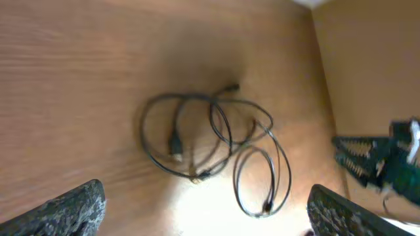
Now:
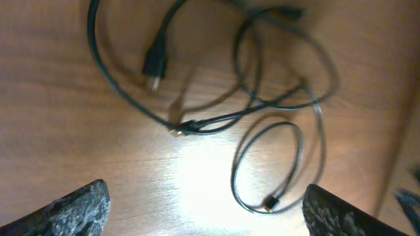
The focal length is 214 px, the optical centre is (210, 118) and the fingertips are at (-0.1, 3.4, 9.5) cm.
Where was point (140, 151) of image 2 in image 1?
[179, 200]
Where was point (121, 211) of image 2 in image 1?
out of view
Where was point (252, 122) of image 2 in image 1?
[235, 158]
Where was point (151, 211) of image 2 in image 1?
out of view
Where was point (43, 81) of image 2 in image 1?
[126, 178]
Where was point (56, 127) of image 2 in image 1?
[135, 202]
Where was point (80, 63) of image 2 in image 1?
[140, 160]
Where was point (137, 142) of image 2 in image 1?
[177, 195]
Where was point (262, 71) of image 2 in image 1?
[229, 125]
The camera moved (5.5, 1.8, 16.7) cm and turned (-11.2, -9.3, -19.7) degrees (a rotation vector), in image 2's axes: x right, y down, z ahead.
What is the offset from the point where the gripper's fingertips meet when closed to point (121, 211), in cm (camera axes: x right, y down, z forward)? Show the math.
In image 1: out of view, so can't triangulate
Estimated depth ≈ 23.9 cm
Right of the camera ≈ -10.1 cm
Down from the camera ≈ 10.5 cm
From the fingertips = (right, down, depth) - fingertips = (-10.1, 10.5, 23.9) - (-0.1, 3.4, 9.5) = (-10.0, 7.1, 14.4) cm
If I closed now, would that point be between the fingertips? no
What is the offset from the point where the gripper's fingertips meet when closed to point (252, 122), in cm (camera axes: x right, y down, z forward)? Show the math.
In image 1: (235, 158)
Lens distortion: small
Corrected for the turn = (235, 158) rotated by (11.2, 9.3, 19.7) degrees = (262, 129)
Shift in x = 262 - 252 = 10 px
Pixels from centre = 262 - 210 = 52 px
Depth = (focal length × move right - pixels from centre × move ahead) / shift = (214 × 5.5 - 52 × 16.7) / 10 = (1177 - 868.4) / 10 = 308.6 / 10 = 30.9 cm
Right of the camera = (x - centre x) × depth / focal length = (252 - 210) × 30.9 / 214 = 6.1 cm
Down from the camera = (y - centre y) × depth / focal length = (122 - 118) × 30.9 / 214 = 0.6 cm
From the fingertips = (right, down, depth) - fingertips = (6.1, 0.6, 30.9) - (-0.1, 3.4, 9.5) = (6.2, -2.8, 21.4) cm
If I closed now, would that point be between the fingertips? no
